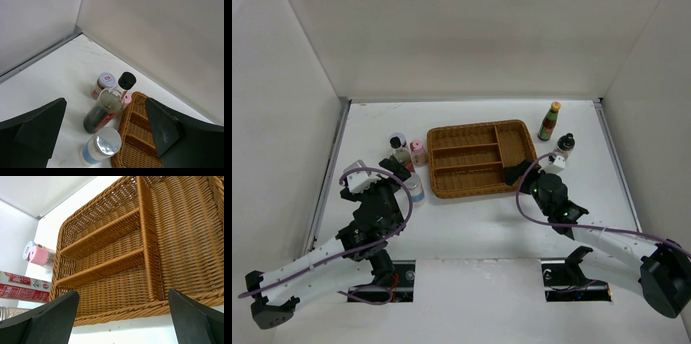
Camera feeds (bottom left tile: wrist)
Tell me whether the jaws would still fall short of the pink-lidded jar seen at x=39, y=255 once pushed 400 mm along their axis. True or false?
False
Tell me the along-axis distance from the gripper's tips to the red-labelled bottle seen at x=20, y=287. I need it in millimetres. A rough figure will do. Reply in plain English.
The red-labelled bottle seen at x=20, y=287 lies ahead of the gripper tips, along the gripper axis, by 136 mm.
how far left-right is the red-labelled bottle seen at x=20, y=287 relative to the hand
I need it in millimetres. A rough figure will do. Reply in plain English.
The lateral shift required before the jaws line up with the red-labelled bottle seen at x=20, y=287 is 257 mm to the left.
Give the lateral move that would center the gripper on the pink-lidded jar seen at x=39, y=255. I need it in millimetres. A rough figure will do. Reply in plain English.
The TCP must translate sideways to align with the pink-lidded jar seen at x=39, y=255, by 221 mm to the left.
